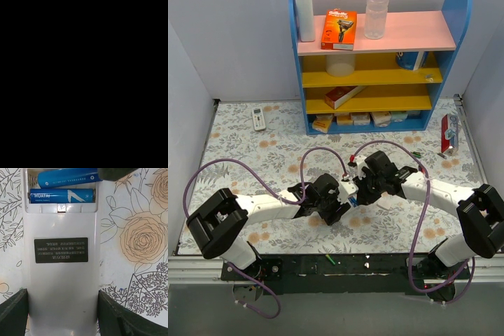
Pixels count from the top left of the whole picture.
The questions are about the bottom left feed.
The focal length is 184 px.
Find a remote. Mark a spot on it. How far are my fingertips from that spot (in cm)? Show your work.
Where the fingertips would meet: pixel (63, 294), depth ≈ 14.9 cm
Remote: pixel (61, 275), depth ≈ 13.1 cm
Ahead = object depth - fingertip depth = 13.1 - 14.9 = -1.8 cm
Right of the fingertips ≈ -0.1 cm
Down from the fingertips ≈ -1.6 cm
Distance = sqrt(ahead^2 + right^2 + down^2) = sqrt((-1.8)^2 + (-0.1)^2 + (-1.6)^2) = 2.4 cm
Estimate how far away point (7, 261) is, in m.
0.147
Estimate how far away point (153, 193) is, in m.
0.138
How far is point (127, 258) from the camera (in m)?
0.149
